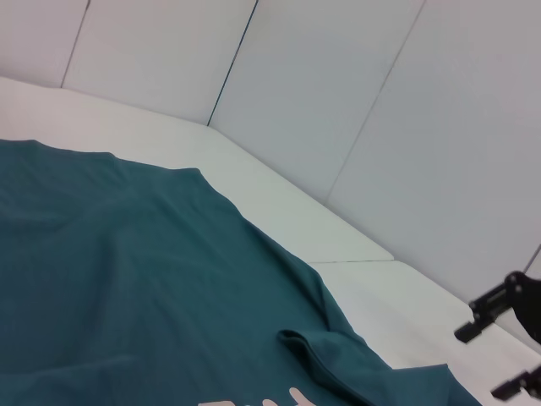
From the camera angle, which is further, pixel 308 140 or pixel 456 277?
pixel 308 140

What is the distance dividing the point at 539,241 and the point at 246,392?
0.602 meters

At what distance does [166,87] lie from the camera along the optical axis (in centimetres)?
113.9

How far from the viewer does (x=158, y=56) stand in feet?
3.571

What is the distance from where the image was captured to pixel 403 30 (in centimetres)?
95.1

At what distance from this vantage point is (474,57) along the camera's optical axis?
0.866m

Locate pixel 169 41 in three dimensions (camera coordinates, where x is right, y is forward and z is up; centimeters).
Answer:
(-20.1, 108.9, 34.7)

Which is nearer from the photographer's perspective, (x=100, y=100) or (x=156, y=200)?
(x=156, y=200)

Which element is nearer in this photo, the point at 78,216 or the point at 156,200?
the point at 78,216

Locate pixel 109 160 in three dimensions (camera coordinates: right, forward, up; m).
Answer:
(-0.215, 0.714, 0.063)

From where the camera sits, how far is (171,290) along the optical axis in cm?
47.7

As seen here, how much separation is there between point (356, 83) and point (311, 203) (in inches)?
9.88

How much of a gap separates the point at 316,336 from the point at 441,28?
0.645 m

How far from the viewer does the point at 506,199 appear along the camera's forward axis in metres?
0.827

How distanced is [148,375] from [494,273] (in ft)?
2.146

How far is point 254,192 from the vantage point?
0.911 metres

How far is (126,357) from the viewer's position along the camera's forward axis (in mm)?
314
